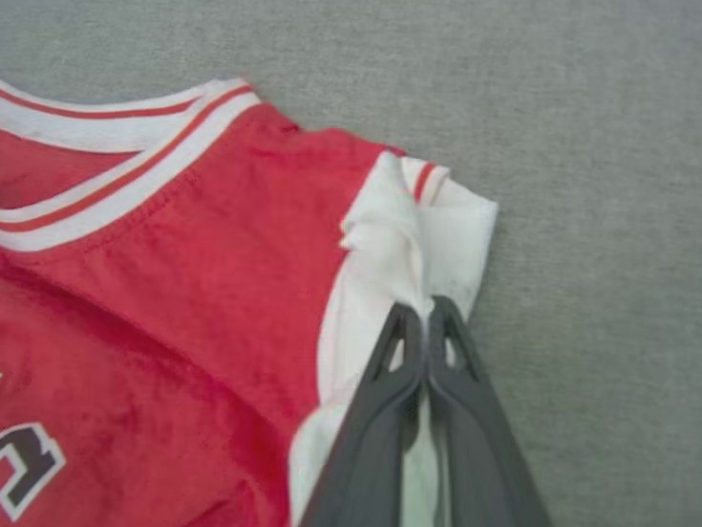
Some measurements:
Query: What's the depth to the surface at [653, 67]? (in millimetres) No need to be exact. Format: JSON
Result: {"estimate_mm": 164}
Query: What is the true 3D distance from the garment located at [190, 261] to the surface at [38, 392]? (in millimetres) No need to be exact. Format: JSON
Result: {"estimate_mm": 58}
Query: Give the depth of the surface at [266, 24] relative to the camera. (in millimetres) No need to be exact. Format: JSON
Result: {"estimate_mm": 205}
